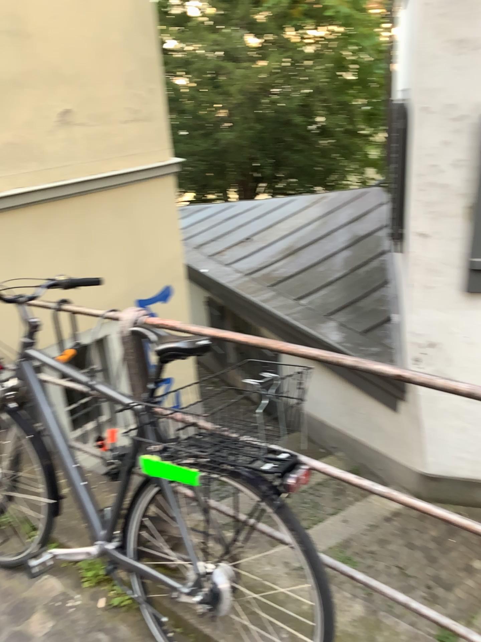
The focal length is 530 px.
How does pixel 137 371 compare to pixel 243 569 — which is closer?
pixel 137 371

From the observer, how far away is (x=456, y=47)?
10.9ft

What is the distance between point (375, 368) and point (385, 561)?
345cm

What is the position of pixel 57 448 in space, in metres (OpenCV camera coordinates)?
(-0.63, 0.45, 1.84)

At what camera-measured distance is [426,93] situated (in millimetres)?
3449

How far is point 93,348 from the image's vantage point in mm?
4516

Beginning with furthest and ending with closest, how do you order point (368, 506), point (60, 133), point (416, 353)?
point (368, 506) → point (416, 353) → point (60, 133)

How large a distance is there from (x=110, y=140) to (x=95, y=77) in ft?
1.47

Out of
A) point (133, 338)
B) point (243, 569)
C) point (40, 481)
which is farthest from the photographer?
point (40, 481)

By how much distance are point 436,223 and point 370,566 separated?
260 centimetres

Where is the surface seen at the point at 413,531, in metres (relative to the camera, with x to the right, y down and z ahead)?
(1.37, 1.69, 4.23)

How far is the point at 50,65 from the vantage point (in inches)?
144

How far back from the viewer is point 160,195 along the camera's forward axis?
15.2ft

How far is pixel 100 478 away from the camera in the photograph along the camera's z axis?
95.0 inches

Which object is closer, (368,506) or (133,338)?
(133,338)

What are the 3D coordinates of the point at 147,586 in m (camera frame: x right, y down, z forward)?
(-0.31, 0.88, 1.74)

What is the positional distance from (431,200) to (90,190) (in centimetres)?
252

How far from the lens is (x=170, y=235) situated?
4.82 meters

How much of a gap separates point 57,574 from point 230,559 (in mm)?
834

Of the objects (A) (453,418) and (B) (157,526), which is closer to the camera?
(B) (157,526)

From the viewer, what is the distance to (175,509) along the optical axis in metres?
1.74

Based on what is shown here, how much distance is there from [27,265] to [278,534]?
2760 millimetres

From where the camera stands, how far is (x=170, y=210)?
4.74m
